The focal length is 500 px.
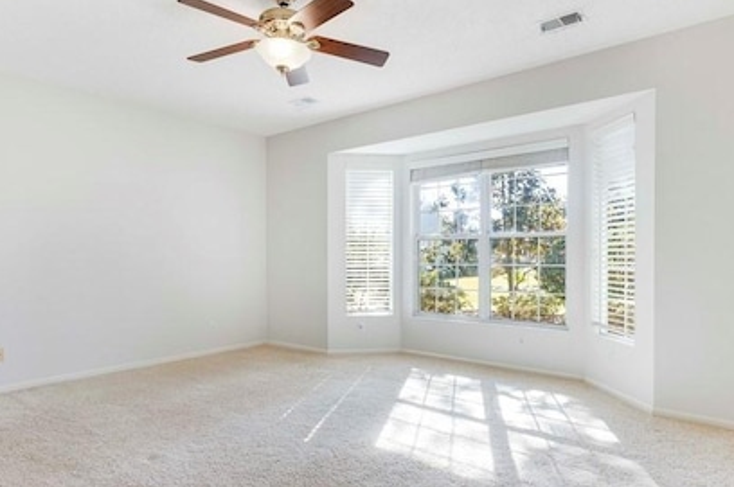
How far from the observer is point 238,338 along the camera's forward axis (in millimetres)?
6267

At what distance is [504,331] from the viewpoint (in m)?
5.20

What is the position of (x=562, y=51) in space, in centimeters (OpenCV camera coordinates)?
(154, -151, 405)

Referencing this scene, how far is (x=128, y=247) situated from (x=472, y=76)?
3.82 m

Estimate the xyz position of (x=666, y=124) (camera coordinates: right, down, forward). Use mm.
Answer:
(2182, -859, 3720)

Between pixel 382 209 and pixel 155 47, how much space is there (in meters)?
3.05

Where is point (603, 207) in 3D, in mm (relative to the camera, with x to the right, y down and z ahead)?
(2092, -310, 4481)

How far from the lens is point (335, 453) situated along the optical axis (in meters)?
2.99

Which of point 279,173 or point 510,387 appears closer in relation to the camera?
point 510,387

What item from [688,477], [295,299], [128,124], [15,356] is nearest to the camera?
[688,477]

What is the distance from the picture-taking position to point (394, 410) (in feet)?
12.5

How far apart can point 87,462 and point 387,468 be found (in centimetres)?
173

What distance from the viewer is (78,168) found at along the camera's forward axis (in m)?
4.86

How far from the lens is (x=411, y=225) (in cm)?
607

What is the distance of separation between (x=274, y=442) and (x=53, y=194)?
10.8 feet

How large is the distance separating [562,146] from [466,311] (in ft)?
6.59

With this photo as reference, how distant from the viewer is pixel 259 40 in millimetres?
3008

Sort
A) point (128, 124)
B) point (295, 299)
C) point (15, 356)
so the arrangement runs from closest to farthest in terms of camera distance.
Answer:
point (15, 356) < point (128, 124) < point (295, 299)

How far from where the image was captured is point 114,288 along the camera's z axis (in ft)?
16.7

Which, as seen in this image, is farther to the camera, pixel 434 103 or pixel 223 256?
pixel 223 256

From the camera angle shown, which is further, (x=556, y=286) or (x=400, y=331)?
(x=400, y=331)

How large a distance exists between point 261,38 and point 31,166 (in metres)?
2.89

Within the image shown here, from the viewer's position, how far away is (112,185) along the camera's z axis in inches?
201
